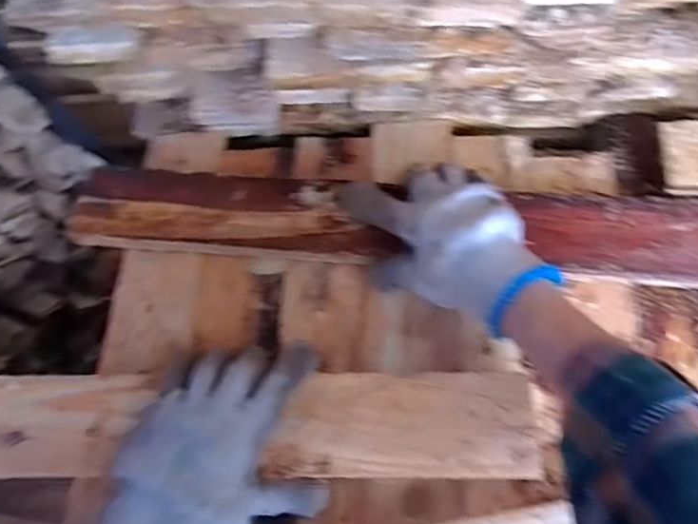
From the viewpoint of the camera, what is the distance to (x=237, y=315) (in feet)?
1.534

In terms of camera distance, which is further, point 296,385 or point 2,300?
point 2,300

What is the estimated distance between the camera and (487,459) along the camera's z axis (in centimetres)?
36.9

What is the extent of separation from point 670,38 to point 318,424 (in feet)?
1.368

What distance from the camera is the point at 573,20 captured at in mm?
393

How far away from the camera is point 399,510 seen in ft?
1.269

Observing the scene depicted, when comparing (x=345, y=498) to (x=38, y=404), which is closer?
(x=345, y=498)

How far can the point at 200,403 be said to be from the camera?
38.4 centimetres

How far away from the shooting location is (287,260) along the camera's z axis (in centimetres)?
47.5

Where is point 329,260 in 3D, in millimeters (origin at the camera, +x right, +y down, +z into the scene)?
(-15, -2, 465)

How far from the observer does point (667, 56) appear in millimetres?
417

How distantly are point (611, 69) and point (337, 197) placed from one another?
25.8cm

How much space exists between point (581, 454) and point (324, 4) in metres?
0.336

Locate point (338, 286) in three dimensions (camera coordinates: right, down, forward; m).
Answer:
(-0.007, 0.021, 0.461)

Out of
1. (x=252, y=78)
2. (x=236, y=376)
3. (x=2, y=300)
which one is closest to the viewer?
(x=236, y=376)

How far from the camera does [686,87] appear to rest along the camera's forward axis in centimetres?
48.4

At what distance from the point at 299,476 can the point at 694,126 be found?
1.413 feet

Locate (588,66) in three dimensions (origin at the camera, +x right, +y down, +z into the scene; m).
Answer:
(0.200, -0.164, 0.431)

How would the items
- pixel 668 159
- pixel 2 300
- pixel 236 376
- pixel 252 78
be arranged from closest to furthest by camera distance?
pixel 236 376
pixel 668 159
pixel 252 78
pixel 2 300

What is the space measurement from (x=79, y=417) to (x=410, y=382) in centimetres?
24.6

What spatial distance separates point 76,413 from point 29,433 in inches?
1.50

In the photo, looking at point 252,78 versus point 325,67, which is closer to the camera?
point 325,67

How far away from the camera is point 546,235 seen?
16.70 inches
